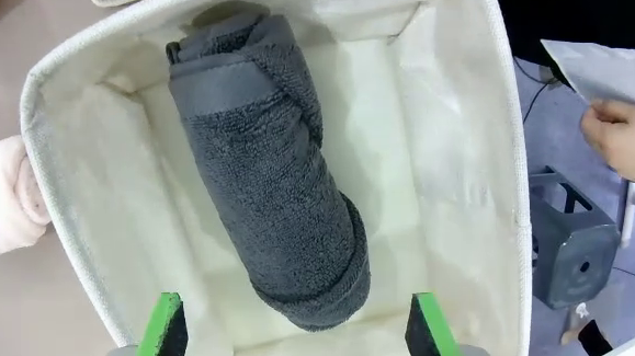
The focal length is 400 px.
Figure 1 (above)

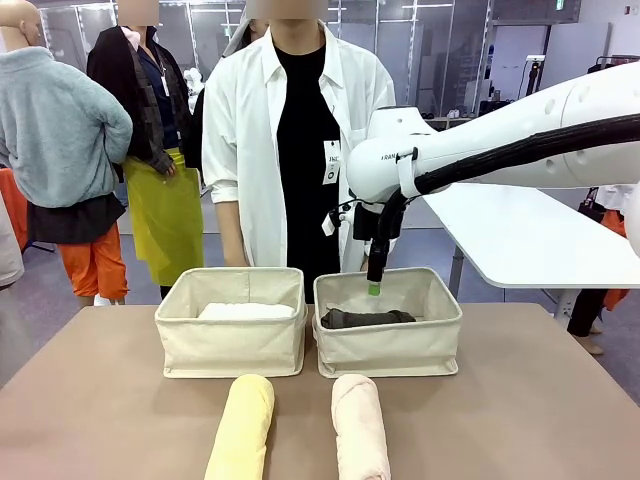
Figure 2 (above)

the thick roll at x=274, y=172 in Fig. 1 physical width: 6.5 cm
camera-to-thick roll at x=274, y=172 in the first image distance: 20.3 cm
